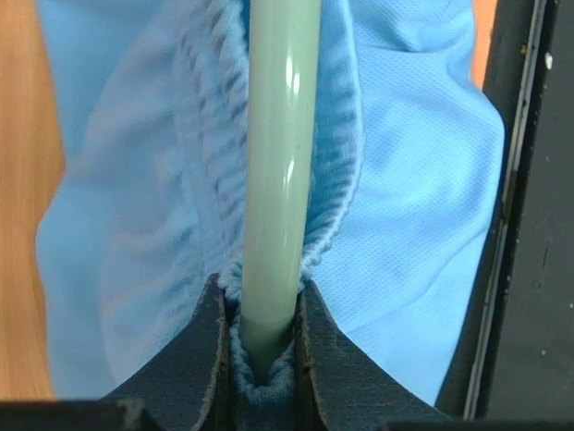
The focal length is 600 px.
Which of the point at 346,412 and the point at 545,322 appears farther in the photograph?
the point at 545,322

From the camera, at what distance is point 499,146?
0.284m

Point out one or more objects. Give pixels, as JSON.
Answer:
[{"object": "thin mint-green plastic hanger", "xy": [284, 90]}]

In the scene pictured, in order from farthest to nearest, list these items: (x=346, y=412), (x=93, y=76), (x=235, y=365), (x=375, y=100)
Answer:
1. (x=375, y=100)
2. (x=93, y=76)
3. (x=235, y=365)
4. (x=346, y=412)

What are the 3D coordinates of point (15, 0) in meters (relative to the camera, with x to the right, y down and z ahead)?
(-0.120, -0.095, 0.261)

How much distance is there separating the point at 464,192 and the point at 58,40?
0.634 feet

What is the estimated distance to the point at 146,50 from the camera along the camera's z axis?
9.16 inches

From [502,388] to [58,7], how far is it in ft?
0.942

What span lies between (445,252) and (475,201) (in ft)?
0.096

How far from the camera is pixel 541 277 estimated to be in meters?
0.320

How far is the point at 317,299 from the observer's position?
12.9 centimetres

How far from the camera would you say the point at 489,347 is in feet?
1.061

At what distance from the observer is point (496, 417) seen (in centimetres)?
32.0

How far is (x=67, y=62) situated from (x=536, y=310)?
0.263 metres

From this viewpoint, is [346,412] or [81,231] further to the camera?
[81,231]

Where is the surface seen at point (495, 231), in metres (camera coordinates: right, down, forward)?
(0.109, 0.009, 0.316)

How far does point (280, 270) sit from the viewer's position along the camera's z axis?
0.372ft

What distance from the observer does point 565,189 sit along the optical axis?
31.4 centimetres
